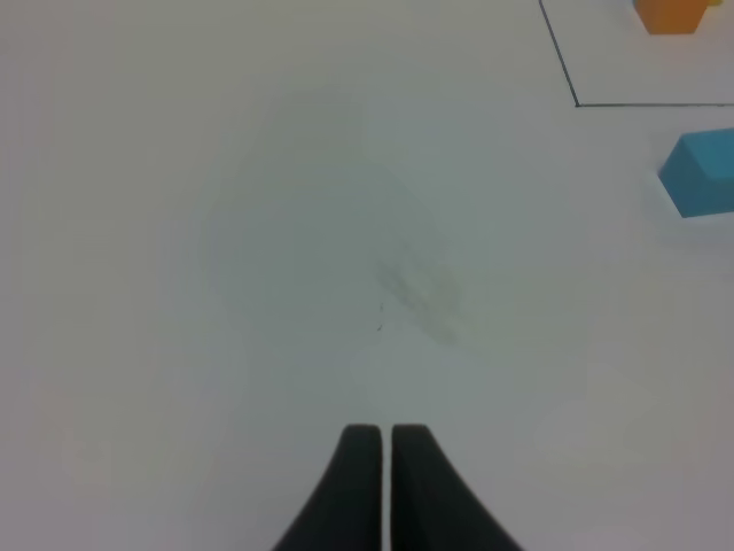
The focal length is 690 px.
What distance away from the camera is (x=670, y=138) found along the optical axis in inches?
19.85

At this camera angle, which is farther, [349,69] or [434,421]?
[349,69]

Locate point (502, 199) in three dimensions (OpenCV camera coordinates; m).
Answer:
(0.085, -0.053, 0.457)

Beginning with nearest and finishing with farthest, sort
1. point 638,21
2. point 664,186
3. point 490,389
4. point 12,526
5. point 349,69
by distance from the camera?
point 12,526, point 490,389, point 664,186, point 349,69, point 638,21

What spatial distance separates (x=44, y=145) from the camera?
0.458 meters

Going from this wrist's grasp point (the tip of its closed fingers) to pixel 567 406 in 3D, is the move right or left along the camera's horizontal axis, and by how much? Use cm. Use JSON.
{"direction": "right", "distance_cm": 9.9}

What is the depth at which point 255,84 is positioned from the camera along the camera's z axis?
19.98 inches

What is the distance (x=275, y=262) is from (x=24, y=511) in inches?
7.08

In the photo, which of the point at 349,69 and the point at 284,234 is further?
the point at 349,69

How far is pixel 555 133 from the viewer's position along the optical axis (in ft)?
1.635

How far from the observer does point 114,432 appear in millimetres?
344

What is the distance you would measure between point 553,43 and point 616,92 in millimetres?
69

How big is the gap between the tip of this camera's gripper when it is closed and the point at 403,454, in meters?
0.018

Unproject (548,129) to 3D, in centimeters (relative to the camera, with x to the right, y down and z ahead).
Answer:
(12.6, -10.8, 50.0)

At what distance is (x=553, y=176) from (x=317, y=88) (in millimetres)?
181

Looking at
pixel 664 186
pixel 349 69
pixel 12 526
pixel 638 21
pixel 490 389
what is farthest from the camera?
pixel 638 21

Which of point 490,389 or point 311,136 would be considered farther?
point 311,136

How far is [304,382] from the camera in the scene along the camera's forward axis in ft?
1.202

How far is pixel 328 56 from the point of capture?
0.532 meters

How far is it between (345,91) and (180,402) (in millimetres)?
264

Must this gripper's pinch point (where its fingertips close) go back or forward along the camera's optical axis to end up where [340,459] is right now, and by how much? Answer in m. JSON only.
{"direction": "back", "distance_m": 0.022}

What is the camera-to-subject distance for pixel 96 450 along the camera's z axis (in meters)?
0.338

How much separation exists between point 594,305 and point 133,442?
26.4cm

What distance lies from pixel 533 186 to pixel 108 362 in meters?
0.285

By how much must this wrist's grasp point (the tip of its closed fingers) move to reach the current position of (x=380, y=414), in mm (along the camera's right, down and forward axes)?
(0, 39, 234)

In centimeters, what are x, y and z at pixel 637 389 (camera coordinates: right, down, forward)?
(14.2, 5.9, 37.9)

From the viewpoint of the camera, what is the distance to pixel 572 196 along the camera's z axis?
462mm
